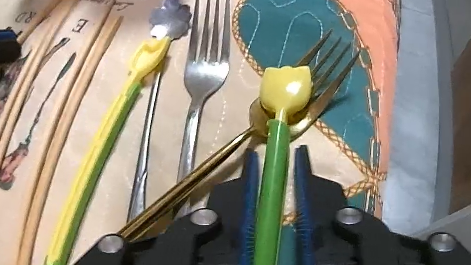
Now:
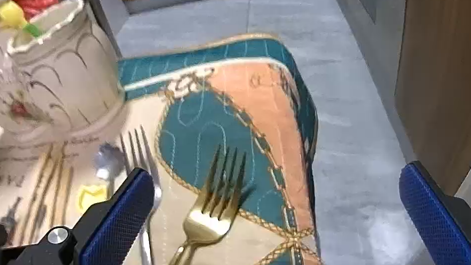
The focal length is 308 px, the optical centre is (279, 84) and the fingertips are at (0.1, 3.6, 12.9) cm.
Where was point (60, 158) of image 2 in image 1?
[109, 4]
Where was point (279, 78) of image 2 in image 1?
out of view
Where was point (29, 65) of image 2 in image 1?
out of view
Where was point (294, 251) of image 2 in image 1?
[369, 195]
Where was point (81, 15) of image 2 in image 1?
out of view
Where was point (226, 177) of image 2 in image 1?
[324, 71]
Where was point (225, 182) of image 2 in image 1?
[321, 76]
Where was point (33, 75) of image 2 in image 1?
out of view
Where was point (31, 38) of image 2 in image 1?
out of view
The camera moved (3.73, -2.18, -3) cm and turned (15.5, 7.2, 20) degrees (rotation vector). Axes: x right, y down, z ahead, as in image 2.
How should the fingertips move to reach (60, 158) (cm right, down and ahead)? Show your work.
In image 1: (109, 4)
Lens distortion: too large to triangulate
Depth by eye ≈ 20.9 cm
Right of the camera ≈ -18.8 cm
Down from the camera ≈ 6.4 cm
Offset = (right, down, depth) - fingertips = (-18.8, 6.4, 20.9) - (0.1, 3.6, 12.9) = (-18.9, 2.8, 8.0) cm
Between the fingers? no
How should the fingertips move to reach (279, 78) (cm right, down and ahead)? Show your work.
In image 1: out of view, so can't triangulate
Depth by eye ≈ 25.9 cm
Right of the camera = (x - centre x) * depth / focal length = (279 - 279) * 25.9 / 308 = 0.0 cm
Down from the camera = (y - centre y) * depth / focal length = (78 - 84) * 25.9 / 308 = -0.5 cm
Offset = (right, down, depth) - fingertips = (0.0, -0.5, 25.9) - (0.1, 3.6, 12.9) = (-0.1, -4.1, 13.0) cm
Between the fingers? no
